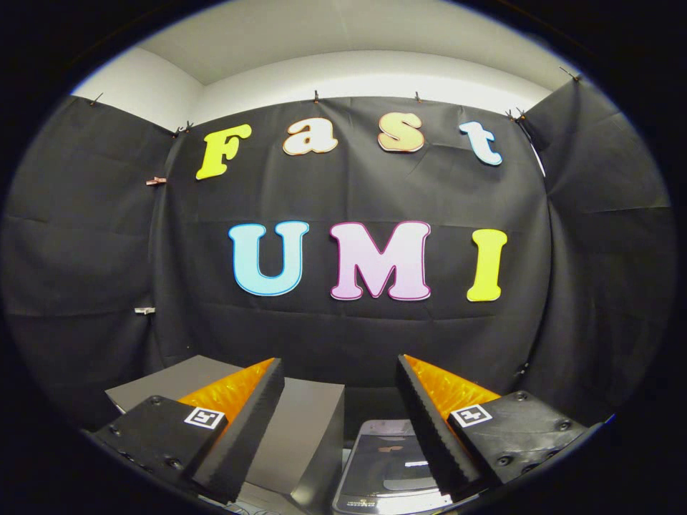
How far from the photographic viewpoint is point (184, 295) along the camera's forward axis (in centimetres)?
81.1

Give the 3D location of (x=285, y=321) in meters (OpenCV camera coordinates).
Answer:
(-0.200, 0.251, 0.745)

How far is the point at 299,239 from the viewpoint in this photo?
74.8 centimetres

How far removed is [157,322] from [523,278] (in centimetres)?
159.7

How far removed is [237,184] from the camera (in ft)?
2.57

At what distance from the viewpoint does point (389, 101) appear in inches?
28.29

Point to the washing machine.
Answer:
(390, 465)

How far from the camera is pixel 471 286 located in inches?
27.05

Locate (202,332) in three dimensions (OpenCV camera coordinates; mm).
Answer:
(-597, 364, 793)

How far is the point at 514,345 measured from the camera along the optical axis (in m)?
0.66

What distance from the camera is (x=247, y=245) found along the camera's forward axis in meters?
0.77

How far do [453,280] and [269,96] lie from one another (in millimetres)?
1244

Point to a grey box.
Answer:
(307, 422)

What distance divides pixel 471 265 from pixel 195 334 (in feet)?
3.76

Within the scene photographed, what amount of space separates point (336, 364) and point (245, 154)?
985 millimetres

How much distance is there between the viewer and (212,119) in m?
0.85
